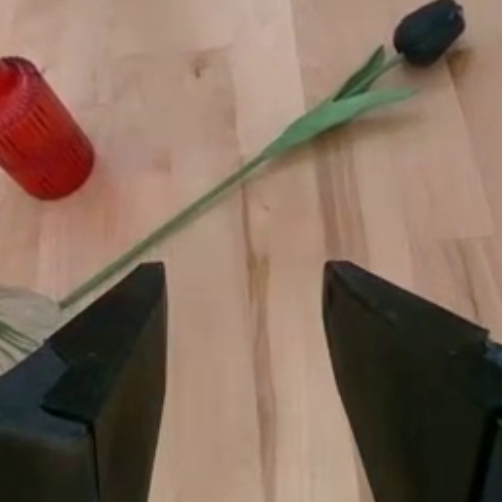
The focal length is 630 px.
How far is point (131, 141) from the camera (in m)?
0.453
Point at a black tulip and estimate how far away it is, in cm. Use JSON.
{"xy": [427, 26], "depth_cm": 39.0}
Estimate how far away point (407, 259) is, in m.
0.358
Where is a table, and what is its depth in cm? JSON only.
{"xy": [411, 205], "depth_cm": 37.2}
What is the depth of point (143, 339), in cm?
8.0
